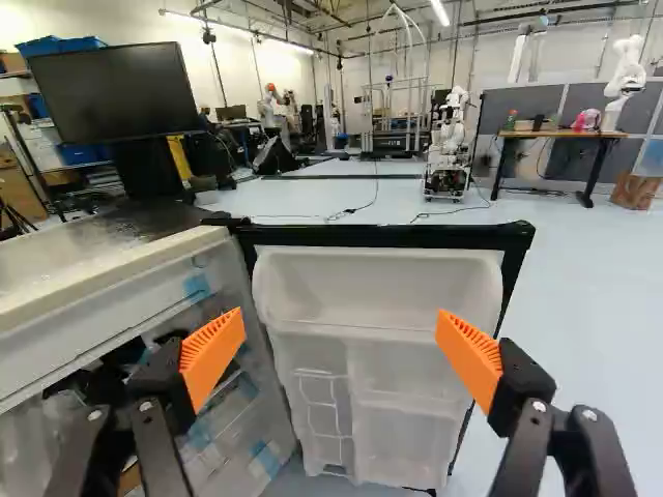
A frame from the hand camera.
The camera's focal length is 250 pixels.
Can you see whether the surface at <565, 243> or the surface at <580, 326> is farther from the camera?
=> The surface at <565, 243>.
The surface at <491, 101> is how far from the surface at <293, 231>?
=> ~11.7ft.
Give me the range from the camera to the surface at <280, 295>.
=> ~1.5ft.
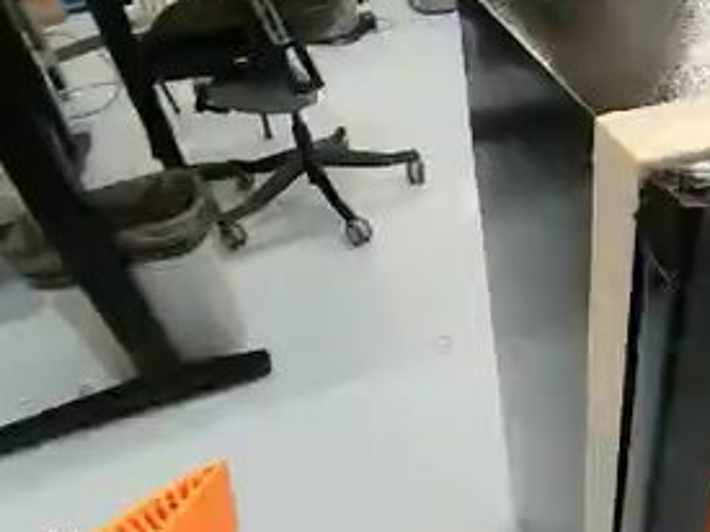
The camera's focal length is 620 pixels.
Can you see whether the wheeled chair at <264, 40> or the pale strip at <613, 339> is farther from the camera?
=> The wheeled chair.
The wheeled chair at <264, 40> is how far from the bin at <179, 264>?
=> ~1.6ft.
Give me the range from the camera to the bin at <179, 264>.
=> ~3.9ft.
